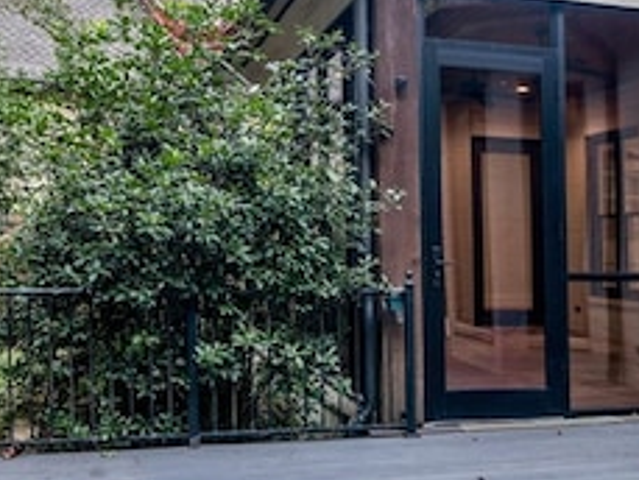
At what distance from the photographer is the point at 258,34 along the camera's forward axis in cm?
708

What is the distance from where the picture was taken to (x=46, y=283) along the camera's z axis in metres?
6.21

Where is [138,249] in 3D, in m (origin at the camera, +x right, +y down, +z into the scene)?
(-0.98, 0.05, 6.03)

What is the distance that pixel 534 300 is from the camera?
243 inches

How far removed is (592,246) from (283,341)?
1996mm

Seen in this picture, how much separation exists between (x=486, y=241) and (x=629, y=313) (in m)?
1.06

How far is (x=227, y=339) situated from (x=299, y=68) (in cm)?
174

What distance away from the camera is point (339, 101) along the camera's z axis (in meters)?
6.57

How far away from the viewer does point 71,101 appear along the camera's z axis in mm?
6825

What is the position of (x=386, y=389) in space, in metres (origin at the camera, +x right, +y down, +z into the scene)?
(0.41, 0.90, 6.16)

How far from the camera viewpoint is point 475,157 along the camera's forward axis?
6.19m

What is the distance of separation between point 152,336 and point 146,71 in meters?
1.64

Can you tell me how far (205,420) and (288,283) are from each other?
1.00 m

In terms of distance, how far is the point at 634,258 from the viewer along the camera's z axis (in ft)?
20.5

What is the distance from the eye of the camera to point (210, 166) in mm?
6173

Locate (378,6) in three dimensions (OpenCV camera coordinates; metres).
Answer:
(0.36, -1.39, 6.04)

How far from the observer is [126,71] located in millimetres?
6529

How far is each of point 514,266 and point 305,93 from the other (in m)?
1.69
